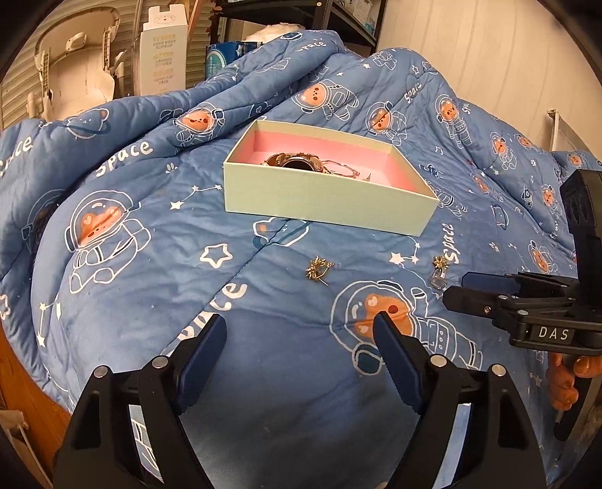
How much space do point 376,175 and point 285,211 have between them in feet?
0.581

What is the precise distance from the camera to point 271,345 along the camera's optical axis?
118 mm

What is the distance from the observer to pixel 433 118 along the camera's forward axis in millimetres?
391

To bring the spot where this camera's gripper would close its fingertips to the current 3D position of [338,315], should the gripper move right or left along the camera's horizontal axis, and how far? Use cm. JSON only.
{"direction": "right", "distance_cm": 2.4}

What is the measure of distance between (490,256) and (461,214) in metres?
0.082

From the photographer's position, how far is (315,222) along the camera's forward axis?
0.683 feet

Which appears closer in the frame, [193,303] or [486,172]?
[193,303]

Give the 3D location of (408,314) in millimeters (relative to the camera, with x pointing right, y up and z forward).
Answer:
(77, -44, 149)

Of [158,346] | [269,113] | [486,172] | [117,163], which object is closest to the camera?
[158,346]

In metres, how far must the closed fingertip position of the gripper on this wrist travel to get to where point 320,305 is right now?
0.019

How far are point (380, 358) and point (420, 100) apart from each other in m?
0.514

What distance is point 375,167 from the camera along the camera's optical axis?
315mm

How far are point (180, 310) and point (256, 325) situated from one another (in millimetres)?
47

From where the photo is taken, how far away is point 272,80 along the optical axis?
0.295 meters

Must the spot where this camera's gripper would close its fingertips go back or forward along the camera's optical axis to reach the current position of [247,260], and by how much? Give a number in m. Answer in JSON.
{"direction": "forward", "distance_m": 0.031}

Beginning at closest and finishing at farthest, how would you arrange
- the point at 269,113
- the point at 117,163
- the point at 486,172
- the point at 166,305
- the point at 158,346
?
the point at 158,346, the point at 166,305, the point at 117,163, the point at 269,113, the point at 486,172

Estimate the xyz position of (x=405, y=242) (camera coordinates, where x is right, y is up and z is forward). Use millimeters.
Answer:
(103, 11, 211)

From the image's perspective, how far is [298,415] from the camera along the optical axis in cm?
9.1

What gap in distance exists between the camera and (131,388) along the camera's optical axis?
53 millimetres

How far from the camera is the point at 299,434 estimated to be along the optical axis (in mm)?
84

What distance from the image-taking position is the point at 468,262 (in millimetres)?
208

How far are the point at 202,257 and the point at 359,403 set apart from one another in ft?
0.447

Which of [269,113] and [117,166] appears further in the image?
[269,113]

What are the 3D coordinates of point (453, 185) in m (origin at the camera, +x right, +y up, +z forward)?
(0.291, 0.130, 0.358)

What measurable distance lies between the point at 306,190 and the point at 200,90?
0.909ft

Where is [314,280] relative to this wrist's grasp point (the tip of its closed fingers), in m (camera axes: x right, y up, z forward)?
(0.010, 0.016, 0.029)
